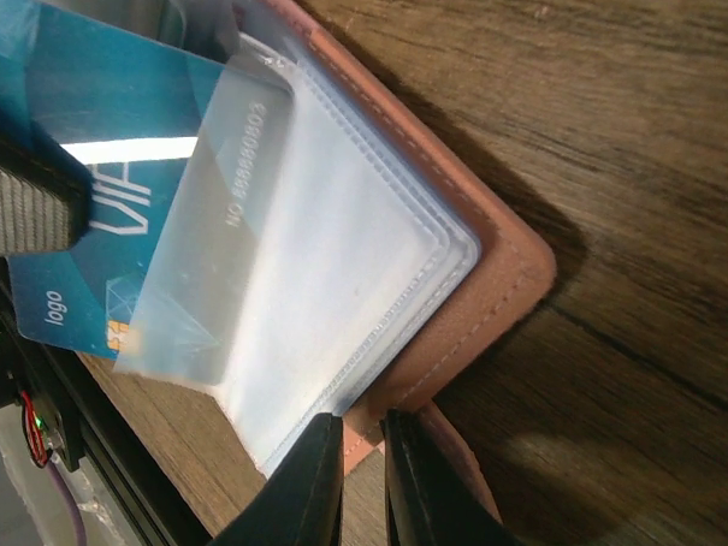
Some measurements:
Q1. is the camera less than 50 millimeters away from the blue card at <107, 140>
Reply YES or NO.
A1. NO.

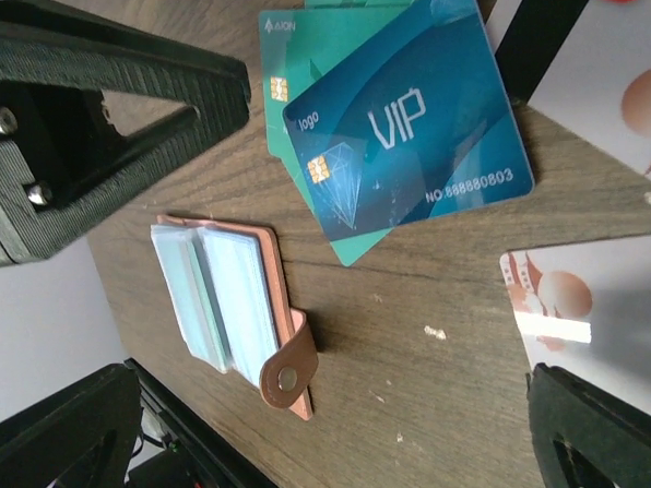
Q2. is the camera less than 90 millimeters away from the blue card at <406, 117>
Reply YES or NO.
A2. NO.

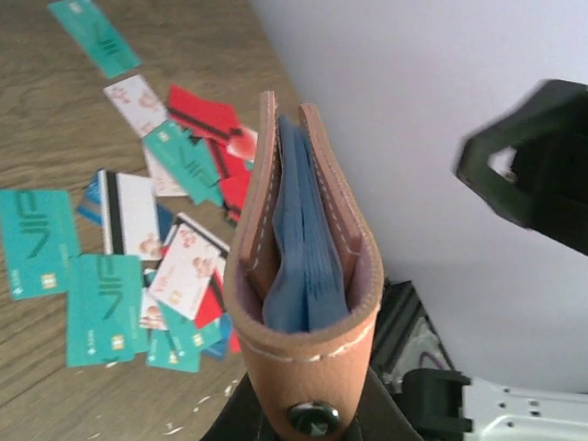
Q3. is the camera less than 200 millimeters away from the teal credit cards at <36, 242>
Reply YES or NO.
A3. NO.

